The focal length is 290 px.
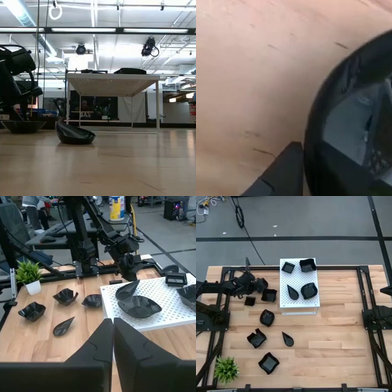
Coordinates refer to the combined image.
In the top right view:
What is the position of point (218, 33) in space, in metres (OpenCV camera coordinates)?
(-0.026, -0.022, 0.099)

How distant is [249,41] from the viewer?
10.5 centimetres

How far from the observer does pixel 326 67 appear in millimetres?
123

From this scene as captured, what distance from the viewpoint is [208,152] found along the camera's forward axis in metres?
0.097

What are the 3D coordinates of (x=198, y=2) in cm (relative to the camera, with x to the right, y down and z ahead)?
(-3.1, -3.1, 9.6)

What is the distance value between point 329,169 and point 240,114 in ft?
0.125

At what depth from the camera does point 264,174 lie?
7.6cm

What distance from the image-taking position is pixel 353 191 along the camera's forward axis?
0.068m

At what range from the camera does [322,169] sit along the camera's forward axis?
0.290ft

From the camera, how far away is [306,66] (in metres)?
0.117

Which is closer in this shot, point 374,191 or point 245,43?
point 374,191

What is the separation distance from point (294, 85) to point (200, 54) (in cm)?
3.7

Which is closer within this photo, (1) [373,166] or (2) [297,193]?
(2) [297,193]

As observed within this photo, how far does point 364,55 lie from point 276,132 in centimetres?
4.5

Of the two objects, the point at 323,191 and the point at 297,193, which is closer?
the point at 297,193

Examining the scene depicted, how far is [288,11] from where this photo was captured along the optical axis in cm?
11.3
